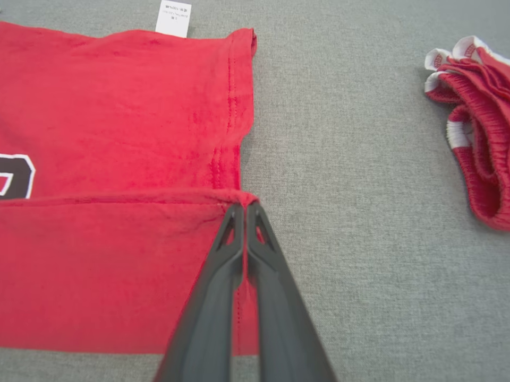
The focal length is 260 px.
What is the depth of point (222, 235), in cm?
8.7
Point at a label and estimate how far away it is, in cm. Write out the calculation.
Location: (179, 19)
Edge pixels: (158, 15), (188, 21)
Apparent size = √((188 − 158)² + (21 − 15)²) = 31 px
Physical size ≈ 2.6 cm
Distance from the camera = focal length × physical size ÷ apparent size = 260 × 2.6 ÷ 31 = 21.8 cm
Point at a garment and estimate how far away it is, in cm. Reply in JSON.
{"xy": [73, 131], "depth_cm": 18.0}
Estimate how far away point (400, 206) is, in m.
0.17
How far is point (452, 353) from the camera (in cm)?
14.3
